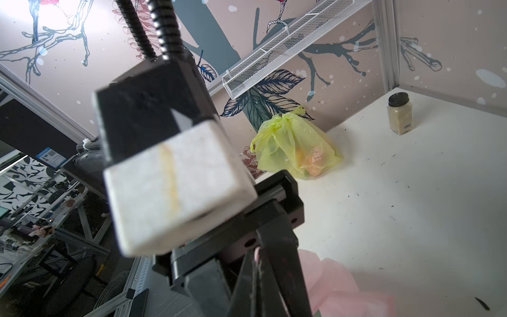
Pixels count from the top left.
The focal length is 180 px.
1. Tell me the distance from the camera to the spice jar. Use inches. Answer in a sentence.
Along the camera's viewing axis, the spice jar is 18.4 in out.
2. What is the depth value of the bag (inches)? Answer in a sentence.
The bag sits 21.8 in from the camera.
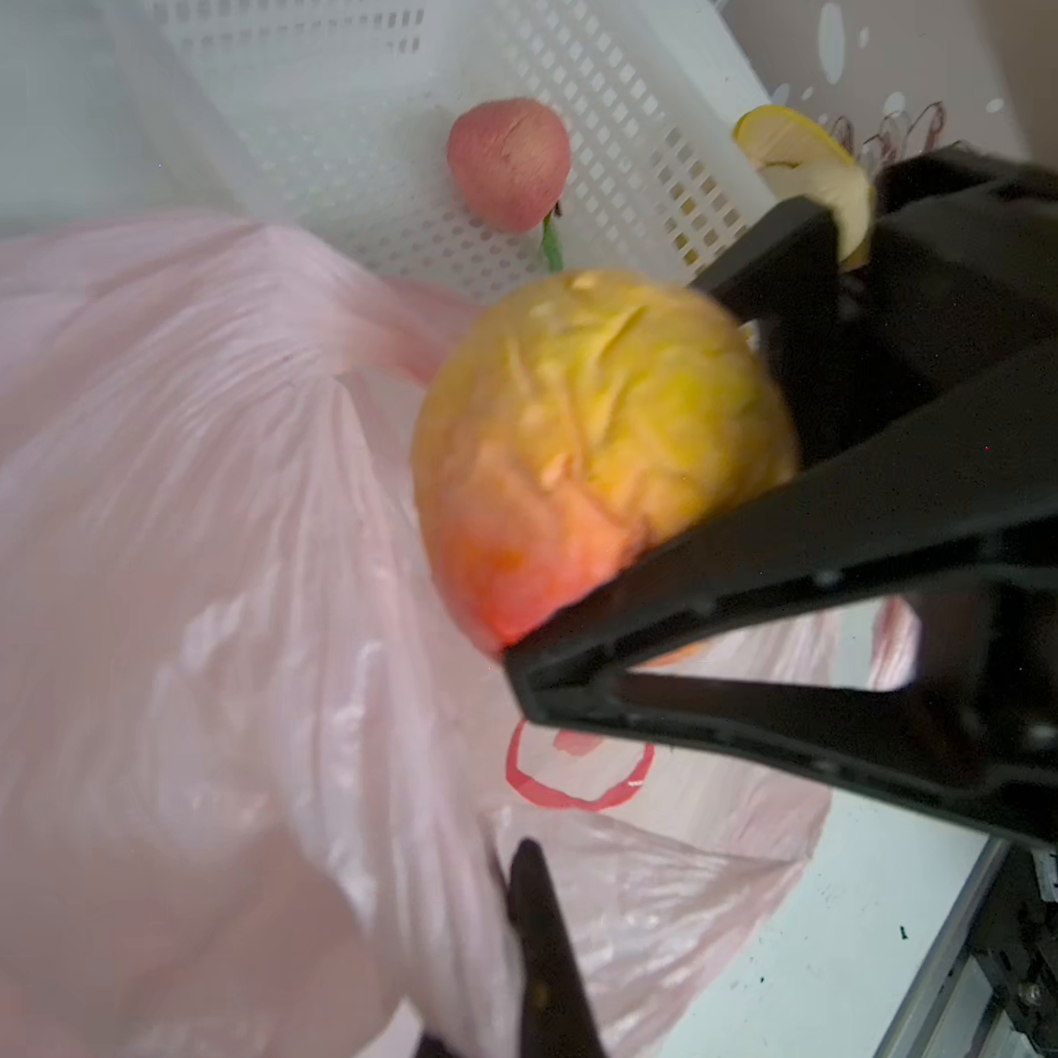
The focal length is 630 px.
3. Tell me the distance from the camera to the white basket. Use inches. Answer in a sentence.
Along the camera's viewing axis, the white basket is 13.9 in out.
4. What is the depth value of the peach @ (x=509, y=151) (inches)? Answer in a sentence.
The peach @ (x=509, y=151) sits 13.3 in from the camera.
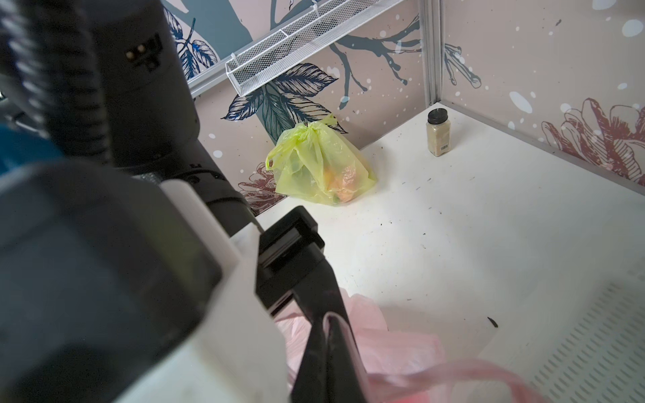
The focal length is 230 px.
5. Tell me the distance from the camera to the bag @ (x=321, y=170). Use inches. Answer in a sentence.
Along the camera's viewing axis, the bag @ (x=321, y=170) is 22.3 in out.
